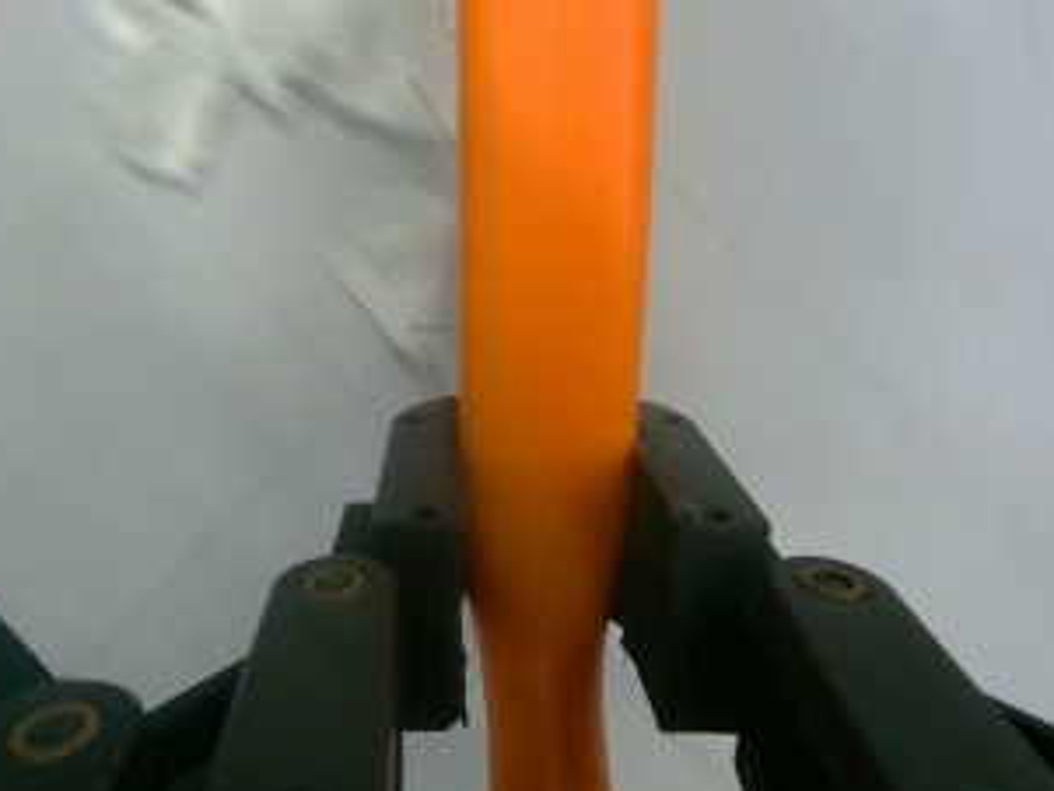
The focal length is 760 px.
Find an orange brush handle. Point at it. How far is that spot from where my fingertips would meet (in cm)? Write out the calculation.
Where the fingertips would meet: pixel (528, 463), depth ≈ 11.2 cm
Orange brush handle: pixel (555, 54), depth ≈ 7.9 cm
Forward = object depth - fingertip depth = 7.9 - 11.2 = -3.3 cm
Right of the fingertips ≈ 0.0 cm
Down from the fingertips ≈ -4.4 cm
Straight-line distance = √(forward² + right² + down²) = √((-3.3)² + 0.0² + (-4.4)²) = 5.5 cm
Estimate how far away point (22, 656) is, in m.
0.20
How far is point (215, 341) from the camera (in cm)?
19.3
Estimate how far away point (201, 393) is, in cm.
19.3
